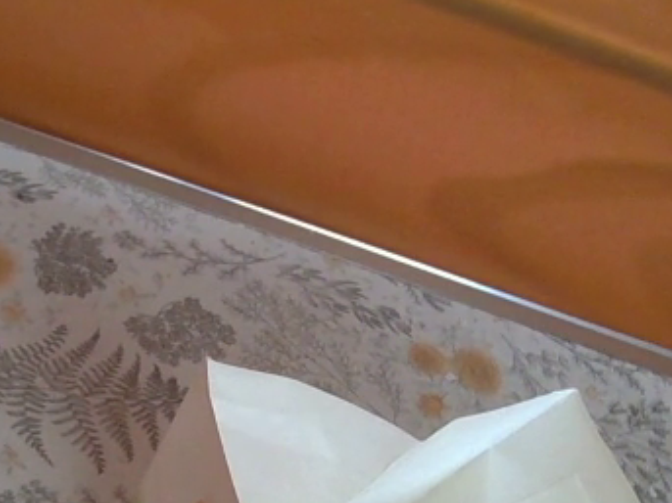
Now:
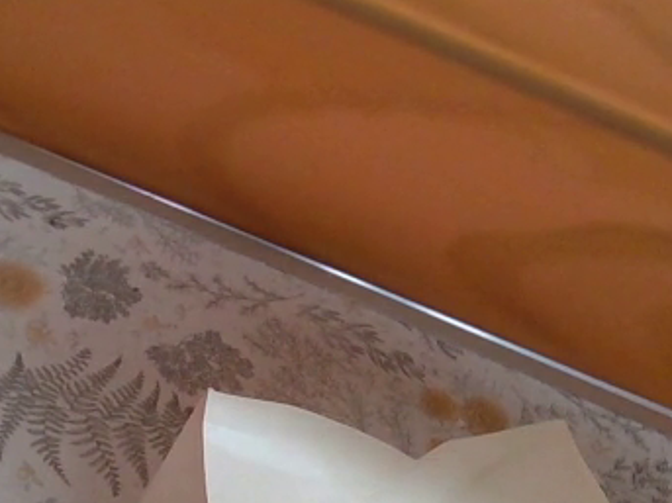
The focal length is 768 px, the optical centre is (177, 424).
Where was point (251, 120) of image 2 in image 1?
[218, 76]
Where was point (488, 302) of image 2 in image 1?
[474, 250]
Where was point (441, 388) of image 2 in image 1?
[429, 342]
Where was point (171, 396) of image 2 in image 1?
[152, 368]
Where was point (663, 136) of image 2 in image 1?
[645, 65]
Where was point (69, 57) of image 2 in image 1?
[25, 23]
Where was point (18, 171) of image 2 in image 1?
out of view
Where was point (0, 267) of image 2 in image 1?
out of view
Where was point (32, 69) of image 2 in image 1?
out of view
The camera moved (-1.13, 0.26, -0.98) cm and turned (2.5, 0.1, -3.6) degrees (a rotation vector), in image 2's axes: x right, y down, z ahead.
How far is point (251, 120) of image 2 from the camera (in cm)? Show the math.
In image 1: (218, 76)
Lens distortion: small
Without the rotation = (218, 76) rotated by (-2.5, -0.1, 3.6) degrees = (236, 119)
Shift in x = 236 - 251 = -15 px
Pixels from centre = 236 - 177 = 59 px
Depth = (focal length × move right - pixels from centre × move ahead) / shift = (768 × (-1.13) - 59 × (-0.98)) / (-15) = (-867.84 - (-57.82)) / (-15) = -810.02 / (-15) = 54.0 cm
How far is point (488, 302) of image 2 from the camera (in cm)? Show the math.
In image 1: (474, 250)
Lens distortion: small
Without the rotation = (474, 250) rotated by (-2.5, -0.1, 3.6) degrees = (479, 304)
Shift in x = 479 - 488 = -9 px, too small to triangulate
Depth ≈ 61.9 cm
